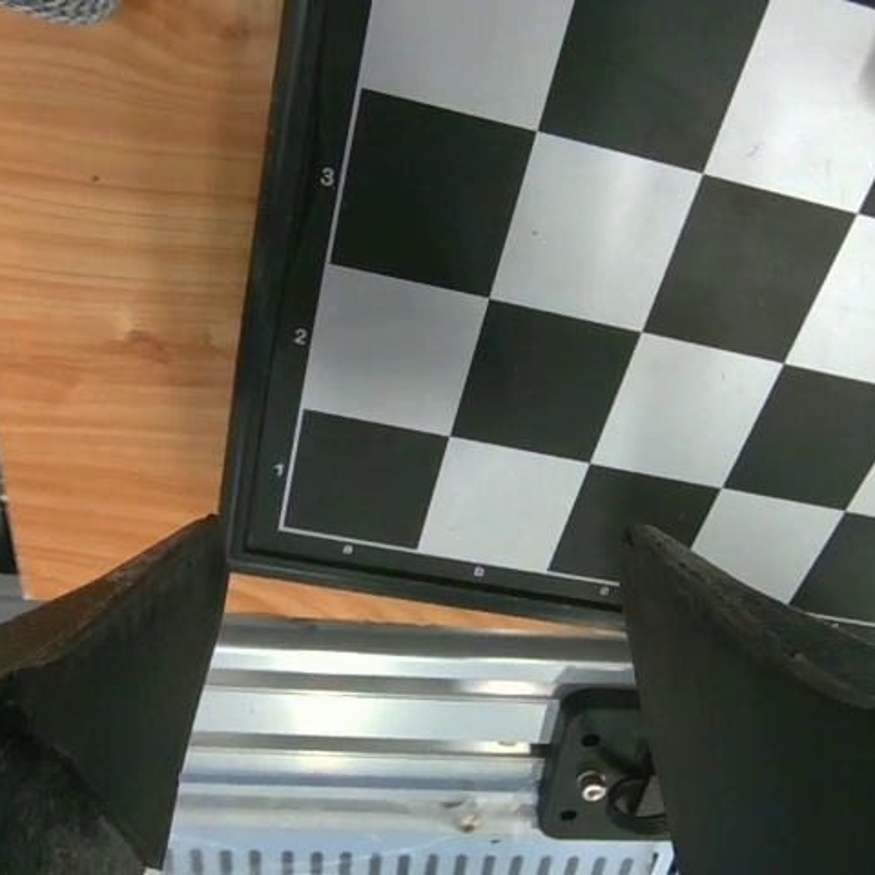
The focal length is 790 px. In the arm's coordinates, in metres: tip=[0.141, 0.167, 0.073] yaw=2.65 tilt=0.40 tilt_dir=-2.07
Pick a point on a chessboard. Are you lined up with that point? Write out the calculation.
Chessboard: pixel (664, 299)
Going straight down, the gripper lands at: (422, 428)
Error right in the picture ≈ 0.053 m
Error up in the picture ≈ 0.033 m
Picture right, in the arm's axes = (cos(yaw), sin(yaw)) = (cos(2.65), sin(2.65)) = (-0.882, 0.472)
Picture up, in the arm's axes = (-sin(yaw), cos(yaw)) = (-0.472, -0.882)
Move = error right * picture right + error up * picture up = 0.053 * (-0.882, 0.472) + 0.033 * (-0.472, -0.882) = (-0.062, -0.004) m
Goal = tip + move = (0.141, 0.167) + (-0.062, -0.004) = (0.079, 0.163) m
Distance to move = sqrt((-0.062)^2 + (-0.004)^2) = 0.062 m
Lined up (within 0.02 m)? 0.062 >= 0.02, so no
